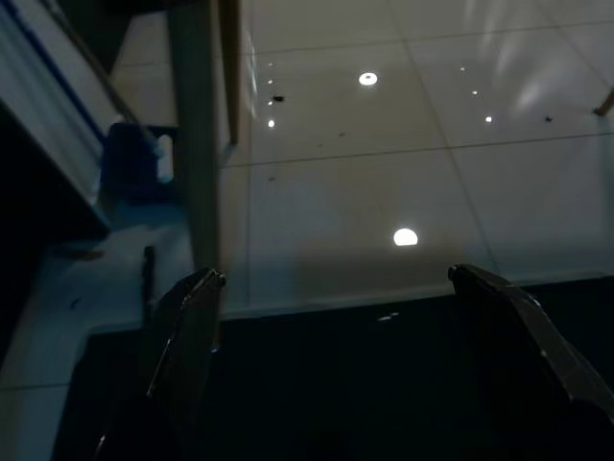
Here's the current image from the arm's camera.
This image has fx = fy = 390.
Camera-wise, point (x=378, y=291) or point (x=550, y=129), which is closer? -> point (x=378, y=291)
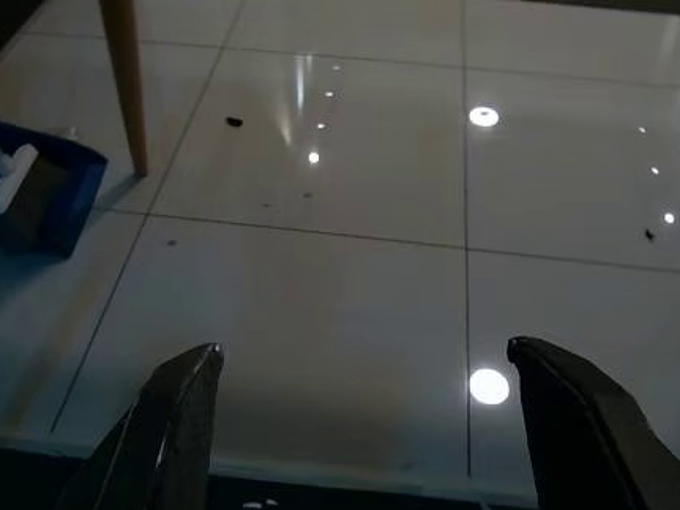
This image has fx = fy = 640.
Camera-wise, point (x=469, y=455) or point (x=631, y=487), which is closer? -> point (x=631, y=487)
